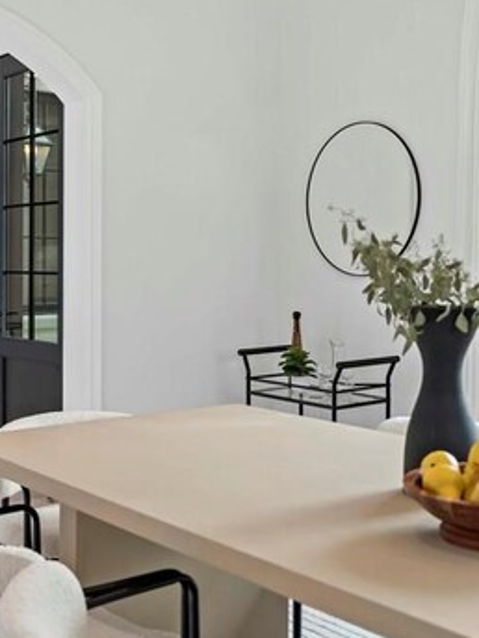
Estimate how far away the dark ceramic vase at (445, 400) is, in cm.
190.1
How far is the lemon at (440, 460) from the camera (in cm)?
168.0
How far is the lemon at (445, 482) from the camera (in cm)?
158.6
